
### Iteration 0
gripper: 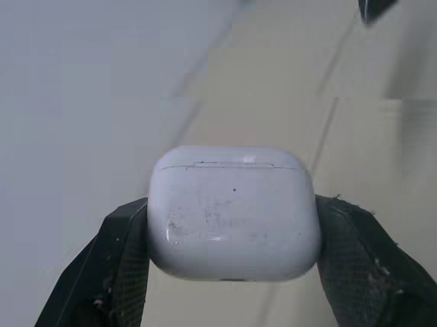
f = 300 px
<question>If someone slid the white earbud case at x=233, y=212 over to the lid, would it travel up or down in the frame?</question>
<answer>Up</answer>

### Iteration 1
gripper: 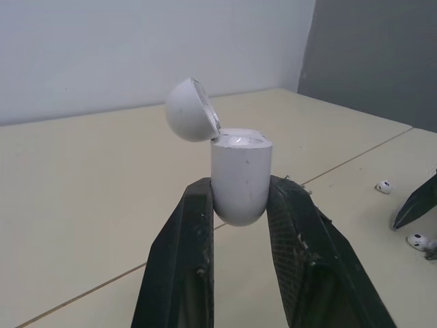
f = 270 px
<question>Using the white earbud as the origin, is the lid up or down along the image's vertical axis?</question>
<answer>Up</answer>
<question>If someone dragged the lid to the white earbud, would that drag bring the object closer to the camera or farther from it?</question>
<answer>Farther</answer>
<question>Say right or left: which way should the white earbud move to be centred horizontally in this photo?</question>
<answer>Left</answer>

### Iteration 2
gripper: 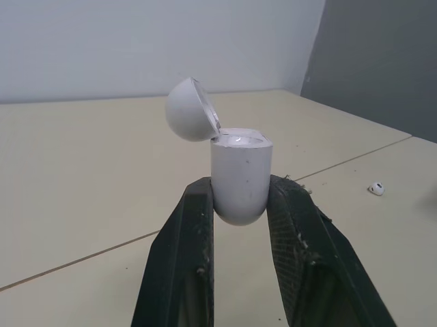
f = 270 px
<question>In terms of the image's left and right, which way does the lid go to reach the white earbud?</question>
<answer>Right</answer>
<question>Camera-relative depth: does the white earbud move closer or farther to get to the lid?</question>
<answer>Closer</answer>
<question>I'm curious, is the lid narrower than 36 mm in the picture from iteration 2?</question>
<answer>Yes</answer>
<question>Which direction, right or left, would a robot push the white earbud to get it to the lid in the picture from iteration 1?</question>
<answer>Left</answer>
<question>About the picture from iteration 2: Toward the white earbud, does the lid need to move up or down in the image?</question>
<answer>Down</answer>
